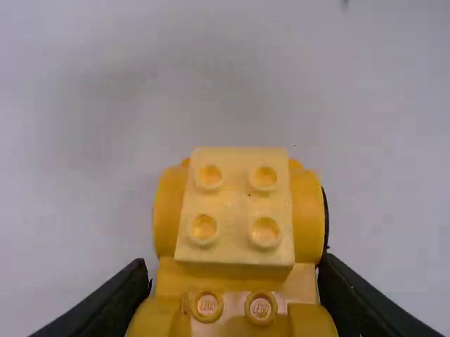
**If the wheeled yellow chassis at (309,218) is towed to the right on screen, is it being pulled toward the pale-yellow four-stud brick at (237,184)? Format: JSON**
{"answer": "no"}

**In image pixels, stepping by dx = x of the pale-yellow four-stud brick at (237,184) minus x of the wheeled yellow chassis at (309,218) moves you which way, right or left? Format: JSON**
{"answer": "left"}

